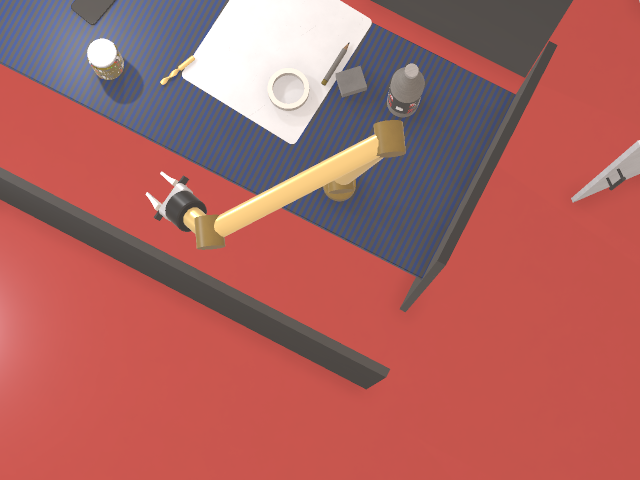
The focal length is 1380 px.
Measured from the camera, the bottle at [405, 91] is 3.11 m away.
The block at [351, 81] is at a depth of 3.29 m.
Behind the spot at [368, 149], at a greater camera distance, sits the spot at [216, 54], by 0.55 m.
